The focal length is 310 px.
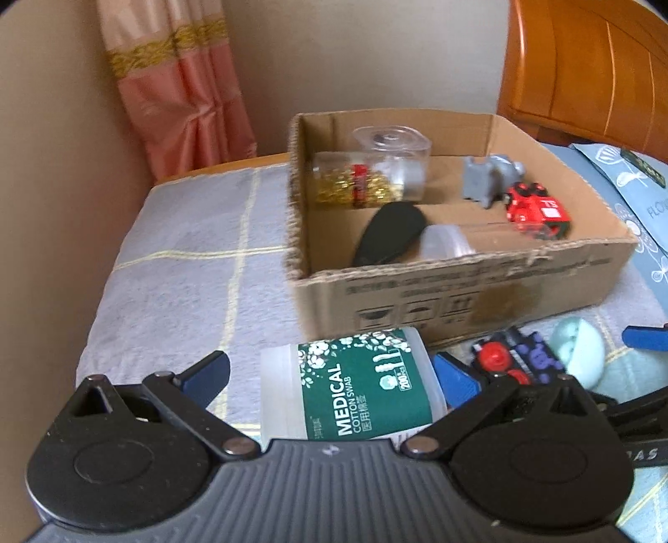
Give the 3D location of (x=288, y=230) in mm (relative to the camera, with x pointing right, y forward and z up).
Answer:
(-22, 154, 25)

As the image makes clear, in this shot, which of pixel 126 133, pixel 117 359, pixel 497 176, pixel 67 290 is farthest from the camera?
pixel 126 133

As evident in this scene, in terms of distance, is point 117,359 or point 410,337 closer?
point 410,337

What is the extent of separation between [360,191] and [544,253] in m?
0.154

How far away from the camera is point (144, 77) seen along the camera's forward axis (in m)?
0.390

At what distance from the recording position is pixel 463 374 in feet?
0.350

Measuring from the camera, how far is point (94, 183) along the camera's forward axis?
41.6 cm

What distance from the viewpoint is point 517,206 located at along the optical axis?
227 mm

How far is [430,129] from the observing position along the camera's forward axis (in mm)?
320

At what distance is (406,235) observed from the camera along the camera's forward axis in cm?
22.2

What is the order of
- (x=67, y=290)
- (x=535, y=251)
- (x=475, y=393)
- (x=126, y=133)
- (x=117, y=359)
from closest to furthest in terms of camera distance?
(x=475, y=393) → (x=535, y=251) → (x=117, y=359) → (x=67, y=290) → (x=126, y=133)

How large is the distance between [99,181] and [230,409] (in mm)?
516

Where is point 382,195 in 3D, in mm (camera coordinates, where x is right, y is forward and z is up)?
(43, 251, 72)

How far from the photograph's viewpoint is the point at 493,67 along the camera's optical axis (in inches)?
25.74

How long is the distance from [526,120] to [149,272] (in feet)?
2.752

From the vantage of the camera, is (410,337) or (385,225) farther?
(385,225)

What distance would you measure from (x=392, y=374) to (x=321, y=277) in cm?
5.4

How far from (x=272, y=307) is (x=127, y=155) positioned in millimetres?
555

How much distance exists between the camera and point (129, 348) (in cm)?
19.4

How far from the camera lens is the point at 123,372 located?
0.180 m

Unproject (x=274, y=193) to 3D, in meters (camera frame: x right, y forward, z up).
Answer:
(-0.060, 0.317, 0.093)

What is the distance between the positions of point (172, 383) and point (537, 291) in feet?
0.642
